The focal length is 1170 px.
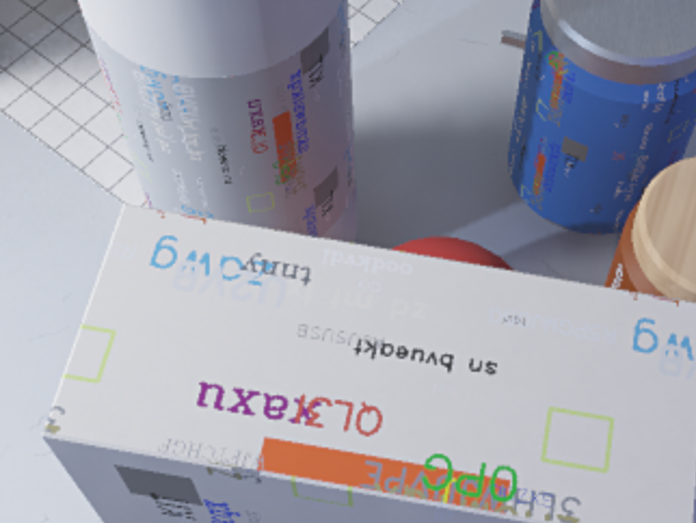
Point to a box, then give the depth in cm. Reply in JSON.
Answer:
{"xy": [385, 446], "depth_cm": 26.9}

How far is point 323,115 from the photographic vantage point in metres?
0.42

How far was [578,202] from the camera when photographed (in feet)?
1.65

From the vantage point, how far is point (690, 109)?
455mm

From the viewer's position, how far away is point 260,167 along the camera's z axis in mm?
422

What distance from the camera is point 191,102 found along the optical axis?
0.39m

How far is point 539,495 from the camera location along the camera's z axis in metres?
0.26

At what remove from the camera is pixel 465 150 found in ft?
1.81
